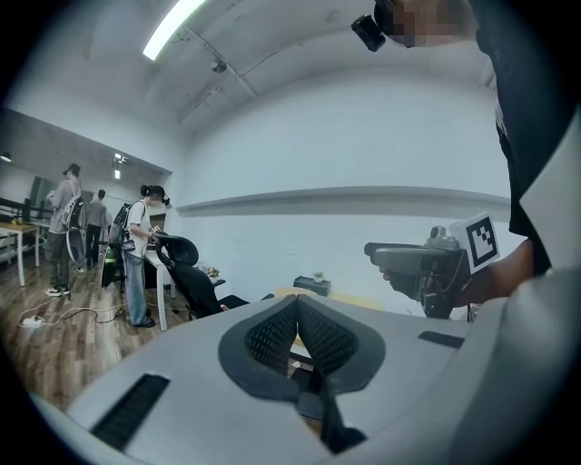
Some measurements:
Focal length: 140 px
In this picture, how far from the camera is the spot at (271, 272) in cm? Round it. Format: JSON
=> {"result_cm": 119}
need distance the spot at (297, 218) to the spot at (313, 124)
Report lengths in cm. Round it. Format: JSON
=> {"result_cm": 86}
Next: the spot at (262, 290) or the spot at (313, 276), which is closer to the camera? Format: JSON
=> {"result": "spot at (313, 276)"}
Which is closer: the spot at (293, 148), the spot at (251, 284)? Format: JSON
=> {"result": "spot at (293, 148)"}
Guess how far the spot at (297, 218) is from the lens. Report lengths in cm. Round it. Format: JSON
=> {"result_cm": 115}
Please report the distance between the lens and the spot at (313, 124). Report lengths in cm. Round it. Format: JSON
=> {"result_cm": 103}
